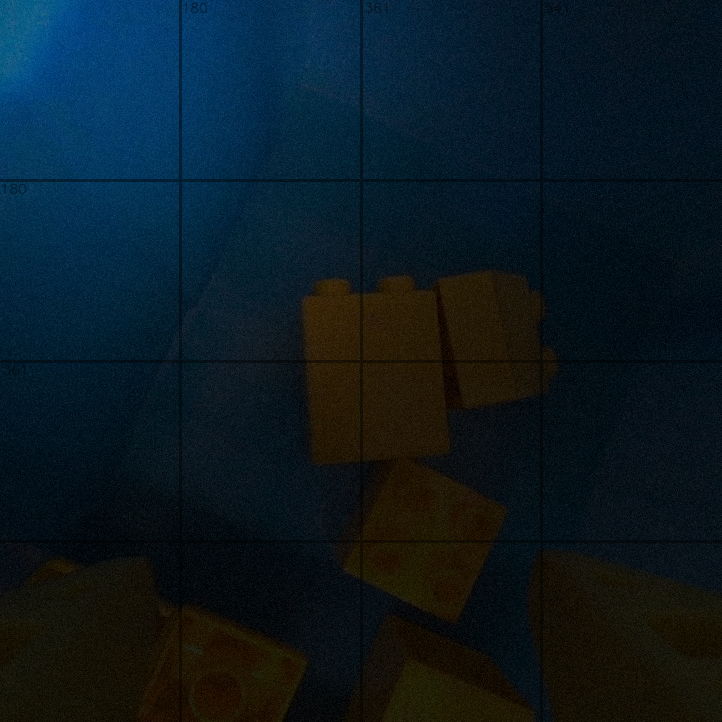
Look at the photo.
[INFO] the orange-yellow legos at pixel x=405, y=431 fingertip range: 5 centimeters.
